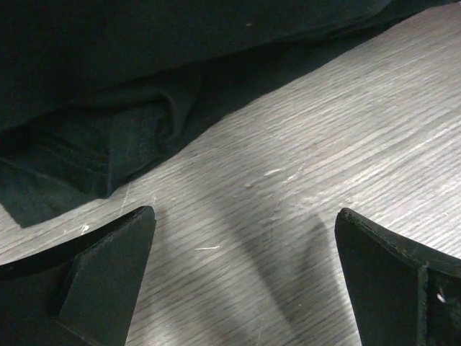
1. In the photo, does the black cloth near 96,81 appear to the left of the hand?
Yep.
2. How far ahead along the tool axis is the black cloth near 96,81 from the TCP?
1.6 cm.
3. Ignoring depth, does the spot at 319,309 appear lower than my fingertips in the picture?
Yep.
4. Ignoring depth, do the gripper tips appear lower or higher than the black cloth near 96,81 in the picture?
Lower.
